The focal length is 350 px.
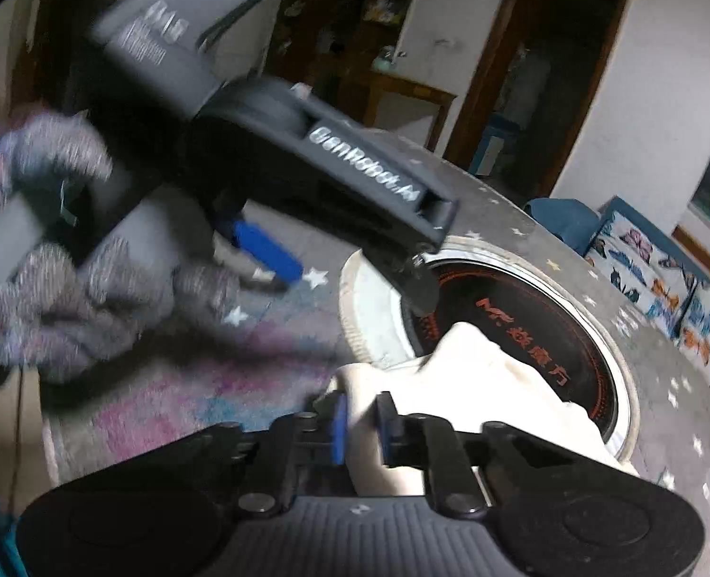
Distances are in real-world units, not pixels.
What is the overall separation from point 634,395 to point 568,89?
3851mm

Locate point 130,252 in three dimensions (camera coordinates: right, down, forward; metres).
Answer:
(-0.075, -0.013, 0.101)

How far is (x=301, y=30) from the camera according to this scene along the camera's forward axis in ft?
10.758

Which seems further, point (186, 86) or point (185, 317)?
point (185, 317)

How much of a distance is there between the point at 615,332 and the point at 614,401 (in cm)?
13.6

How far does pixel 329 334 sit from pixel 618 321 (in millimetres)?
401

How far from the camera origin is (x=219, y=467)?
65 mm

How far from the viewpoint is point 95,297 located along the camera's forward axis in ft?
0.287

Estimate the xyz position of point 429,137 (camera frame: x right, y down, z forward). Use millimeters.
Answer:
(567, -1163, 2501)

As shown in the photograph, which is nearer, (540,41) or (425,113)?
(425,113)

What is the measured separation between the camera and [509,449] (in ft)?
0.234

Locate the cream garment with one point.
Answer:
(493, 394)

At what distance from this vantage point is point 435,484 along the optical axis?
0.059 meters

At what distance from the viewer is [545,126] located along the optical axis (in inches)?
120.42

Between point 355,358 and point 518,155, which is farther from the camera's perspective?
point 518,155

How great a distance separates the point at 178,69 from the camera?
81 millimetres

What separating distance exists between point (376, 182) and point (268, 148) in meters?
0.032

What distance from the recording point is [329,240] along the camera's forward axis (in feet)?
1.072
